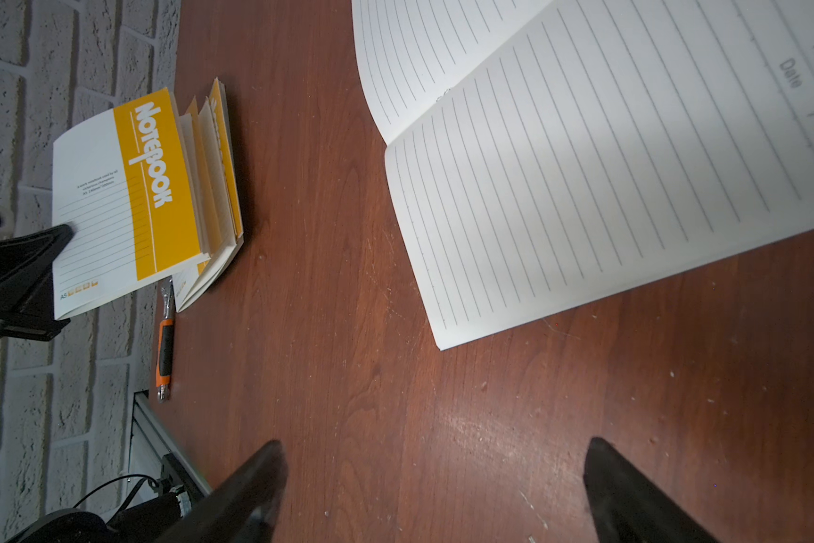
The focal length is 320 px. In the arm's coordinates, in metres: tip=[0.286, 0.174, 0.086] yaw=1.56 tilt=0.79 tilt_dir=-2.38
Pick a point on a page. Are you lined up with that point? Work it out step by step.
Page: at (658, 134)
Spot straight below the gripper: (531, 398)
Gap right in the picture ≈ 0.057 m
Gap up in the picture ≈ 0.109 m
Picture right, in the arm's axes = (cos(yaw), sin(yaw)) = (cos(1.56), sin(1.56)) = (0.011, 1.000)
Picture up, in the arm's axes = (-sin(yaw), cos(yaw)) = (-1.000, 0.011)
Move = gap right × picture right + gap up × picture up = 0.057 × (0.011, 1.000) + 0.109 × (-1.000, 0.011) = (-0.108, 0.058) m
Target = tip + move = (0.286, 0.174) + (-0.108, 0.058) = (0.178, 0.232) m
Length of the move = √((-0.108)² + 0.058²) = 0.123 m
Lined up (within 0.02 m)? 0.123 ≥ 0.02, so no
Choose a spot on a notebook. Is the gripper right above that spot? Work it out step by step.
Notebook: at (139, 201)
Spot straight below the gripper: (531, 398)
Gap right in the picture ≈ -0.369 m
Gap up in the picture ≈ 0.137 m
Picture right, in the arm's axes = (cos(yaw), sin(yaw)) = (cos(1.56), sin(1.56)) = (0.011, 1.000)
Picture up, in the arm's axes = (-sin(yaw), cos(yaw)) = (-1.000, 0.011)
Move = gap right × picture right + gap up × picture up = -0.369 × (0.011, 1.000) + 0.137 × (-1.000, 0.011) = (-0.141, -0.367) m
Target = tip + move = (0.286, 0.174) + (-0.141, -0.367) = (0.145, -0.193) m
Length of the move = √((-0.141)² + (-0.367)²) = 0.393 m
Lined up (within 0.02 m)? 0.393 ≥ 0.02, so no
